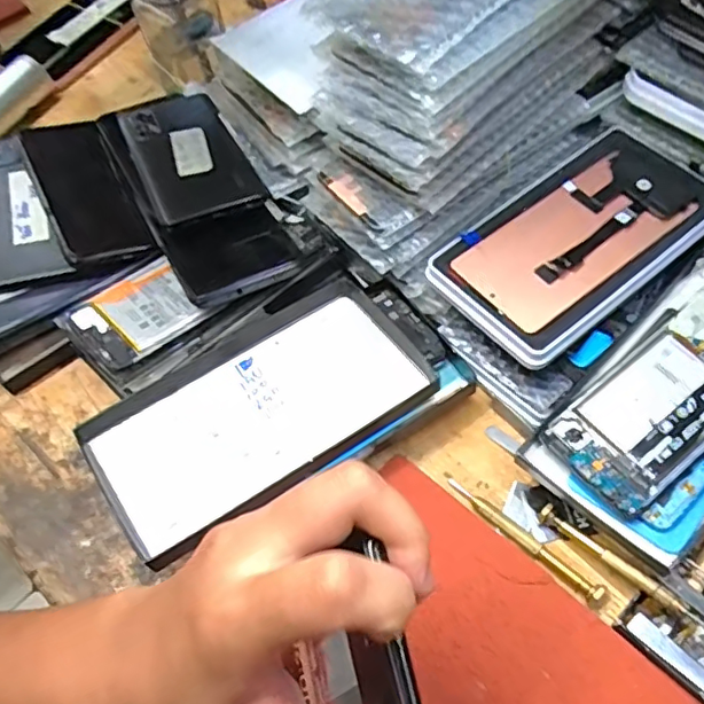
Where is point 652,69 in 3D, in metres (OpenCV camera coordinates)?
(0.189, -0.172, 0.418)

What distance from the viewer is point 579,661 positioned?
1.033 feet

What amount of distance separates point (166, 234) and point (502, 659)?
13.26 inches

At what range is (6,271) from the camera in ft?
1.53

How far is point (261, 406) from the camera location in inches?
15.40

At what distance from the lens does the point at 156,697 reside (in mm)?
212

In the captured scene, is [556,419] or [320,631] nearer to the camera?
[320,631]

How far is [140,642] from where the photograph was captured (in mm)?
223

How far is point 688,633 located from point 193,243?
1.274 ft

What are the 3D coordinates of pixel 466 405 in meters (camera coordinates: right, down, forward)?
(0.076, 0.037, 0.416)

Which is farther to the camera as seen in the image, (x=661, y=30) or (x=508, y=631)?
(x=661, y=30)

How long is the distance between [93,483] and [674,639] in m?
0.36

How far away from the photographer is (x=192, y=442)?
385 mm

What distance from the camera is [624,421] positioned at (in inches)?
13.59

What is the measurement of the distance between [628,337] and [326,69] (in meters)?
0.24

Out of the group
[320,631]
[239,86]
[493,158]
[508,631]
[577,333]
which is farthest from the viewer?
[239,86]

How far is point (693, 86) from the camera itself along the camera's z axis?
405 mm

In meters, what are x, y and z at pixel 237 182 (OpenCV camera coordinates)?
(-0.074, -0.108, 0.461)

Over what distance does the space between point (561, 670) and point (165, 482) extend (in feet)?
0.82

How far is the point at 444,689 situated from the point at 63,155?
0.47 meters

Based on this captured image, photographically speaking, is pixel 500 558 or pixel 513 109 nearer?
pixel 500 558

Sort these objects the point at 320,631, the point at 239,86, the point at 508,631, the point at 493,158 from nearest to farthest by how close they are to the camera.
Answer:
the point at 320,631 < the point at 508,631 < the point at 493,158 < the point at 239,86

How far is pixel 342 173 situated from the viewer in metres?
0.43
